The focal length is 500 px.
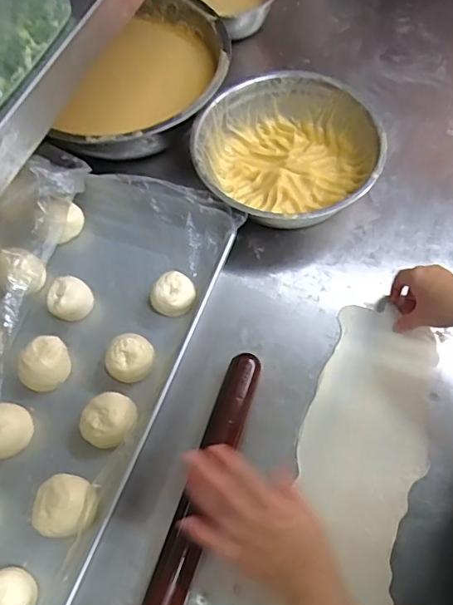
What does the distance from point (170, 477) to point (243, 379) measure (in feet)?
0.449

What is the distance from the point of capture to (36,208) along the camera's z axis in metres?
0.645

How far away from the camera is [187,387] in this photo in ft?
1.971

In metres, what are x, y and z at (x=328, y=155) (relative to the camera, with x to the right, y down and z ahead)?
(0.150, -0.209, 0.739)

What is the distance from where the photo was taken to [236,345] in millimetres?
629

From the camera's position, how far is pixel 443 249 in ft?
2.227

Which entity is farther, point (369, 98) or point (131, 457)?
point (369, 98)

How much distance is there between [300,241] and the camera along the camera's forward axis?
69.8cm

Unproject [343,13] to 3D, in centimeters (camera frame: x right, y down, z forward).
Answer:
(21.0, -50.5, 92.2)

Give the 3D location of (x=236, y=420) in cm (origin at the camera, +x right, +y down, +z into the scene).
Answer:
(1.3, 13.5, 55.7)

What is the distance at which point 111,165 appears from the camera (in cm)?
78.4

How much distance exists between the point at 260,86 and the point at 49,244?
37.2 cm

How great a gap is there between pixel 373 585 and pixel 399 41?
834mm

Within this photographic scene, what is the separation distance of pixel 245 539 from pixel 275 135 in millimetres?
578

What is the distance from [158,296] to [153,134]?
0.228 metres

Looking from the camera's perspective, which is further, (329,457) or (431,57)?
(431,57)

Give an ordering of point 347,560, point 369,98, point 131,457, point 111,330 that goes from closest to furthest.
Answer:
point 347,560
point 131,457
point 111,330
point 369,98

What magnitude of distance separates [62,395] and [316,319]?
327 mm

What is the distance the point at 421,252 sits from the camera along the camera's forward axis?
26.90 inches

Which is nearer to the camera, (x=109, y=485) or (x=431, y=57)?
(x=109, y=485)

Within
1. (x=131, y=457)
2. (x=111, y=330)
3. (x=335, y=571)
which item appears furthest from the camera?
(x=111, y=330)

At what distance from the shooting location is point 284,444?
1.810 feet

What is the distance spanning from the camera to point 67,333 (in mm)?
652
